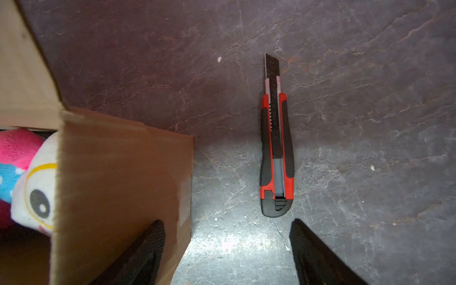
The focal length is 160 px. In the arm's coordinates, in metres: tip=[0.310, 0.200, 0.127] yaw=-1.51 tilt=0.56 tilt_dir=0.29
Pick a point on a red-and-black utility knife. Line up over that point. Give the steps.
Red-and-black utility knife: pixel (276, 148)
Spot straight below the gripper: (236, 186)
Gap right in the image ≈ 0.050 m
Gap up in the image ≈ 0.046 m
Image right, in the arm's axes = (cos(yaw), sin(yaw)) = (cos(-1.51), sin(-1.51)) = (0.061, -0.998)
Image up, in the arm's axes = (-sin(yaw), cos(yaw)) = (0.998, 0.061)
Move = gap right · image right + gap up · image up = 0.050 · (0.061, -0.998) + 0.046 · (0.998, 0.061) = (0.049, -0.047) m
Goal = tip + move = (0.310, 0.200) + (0.049, -0.047) = (0.359, 0.153) m
Distance to move = √(0.049² + (-0.047)²) = 0.068 m
Lined up before the move (within 0.02 m)? 0.068 ≥ 0.02, so no
